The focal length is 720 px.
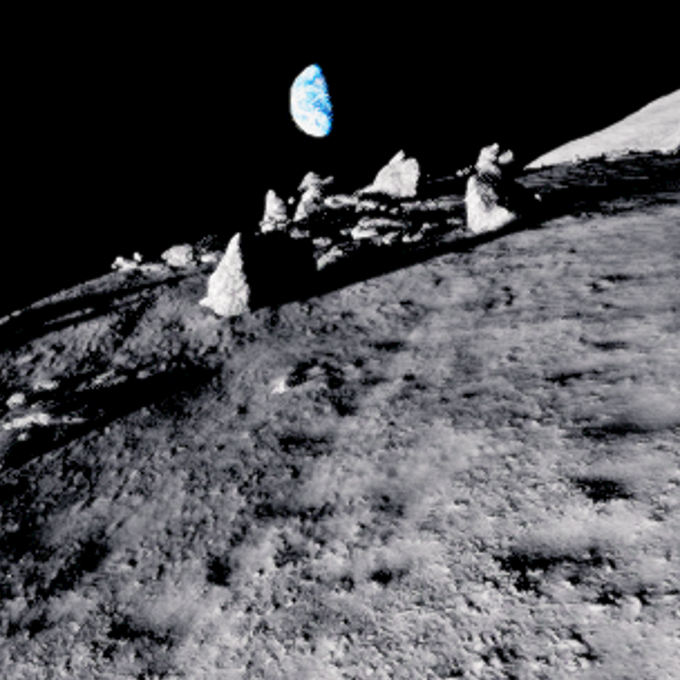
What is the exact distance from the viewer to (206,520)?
8.99 meters

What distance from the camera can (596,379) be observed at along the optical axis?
8.42 meters

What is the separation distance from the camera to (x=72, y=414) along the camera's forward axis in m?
14.3

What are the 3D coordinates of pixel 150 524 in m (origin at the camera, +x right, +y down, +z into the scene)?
(-2.39, 2.42, 9.41)

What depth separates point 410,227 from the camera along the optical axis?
2711 cm

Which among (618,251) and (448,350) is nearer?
(448,350)

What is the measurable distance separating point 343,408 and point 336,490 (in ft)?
10.3

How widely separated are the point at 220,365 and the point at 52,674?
963 cm

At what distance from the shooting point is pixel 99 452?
1291 cm

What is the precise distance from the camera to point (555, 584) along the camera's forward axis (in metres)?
4.85

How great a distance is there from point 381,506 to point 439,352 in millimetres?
5389

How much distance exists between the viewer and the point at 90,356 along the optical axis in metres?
18.9

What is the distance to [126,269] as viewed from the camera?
27337 mm

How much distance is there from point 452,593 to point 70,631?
14.2ft

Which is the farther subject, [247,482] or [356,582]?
[247,482]

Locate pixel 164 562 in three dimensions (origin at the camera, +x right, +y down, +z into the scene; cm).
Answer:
(-196, 257, 824)

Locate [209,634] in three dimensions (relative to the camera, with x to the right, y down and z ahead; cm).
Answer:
(-117, 270, 647)

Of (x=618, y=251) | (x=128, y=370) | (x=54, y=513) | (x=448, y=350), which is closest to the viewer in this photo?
(x=54, y=513)

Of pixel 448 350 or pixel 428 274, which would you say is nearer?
pixel 448 350

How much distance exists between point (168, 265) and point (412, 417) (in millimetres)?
18637

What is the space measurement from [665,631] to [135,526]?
725 cm

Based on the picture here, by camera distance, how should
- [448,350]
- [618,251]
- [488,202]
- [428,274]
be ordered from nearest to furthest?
[448,350] → [618,251] → [428,274] → [488,202]

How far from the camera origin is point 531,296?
45.7ft
